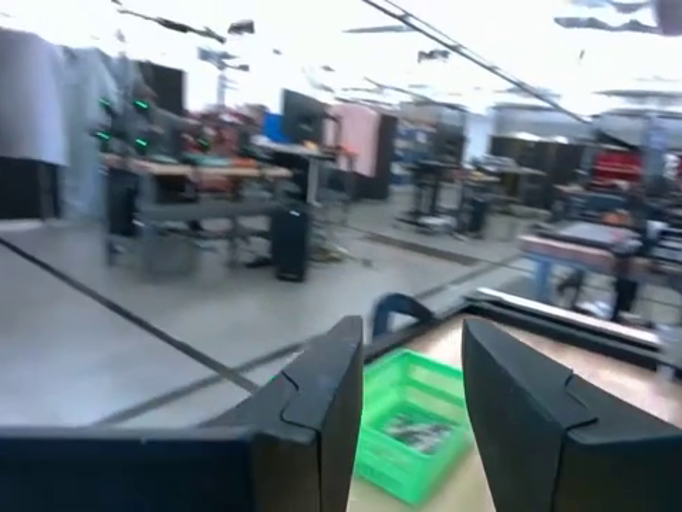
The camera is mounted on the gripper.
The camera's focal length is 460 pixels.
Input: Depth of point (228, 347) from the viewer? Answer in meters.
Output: Around 2.529 m.
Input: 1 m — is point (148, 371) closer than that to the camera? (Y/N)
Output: N.
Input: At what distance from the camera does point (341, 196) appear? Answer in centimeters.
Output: Around 606.7 cm.
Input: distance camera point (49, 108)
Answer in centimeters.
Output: Around 434.8 cm.
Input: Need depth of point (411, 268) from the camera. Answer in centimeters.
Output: Around 451.5 cm.
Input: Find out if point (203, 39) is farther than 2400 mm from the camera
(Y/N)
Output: Y.
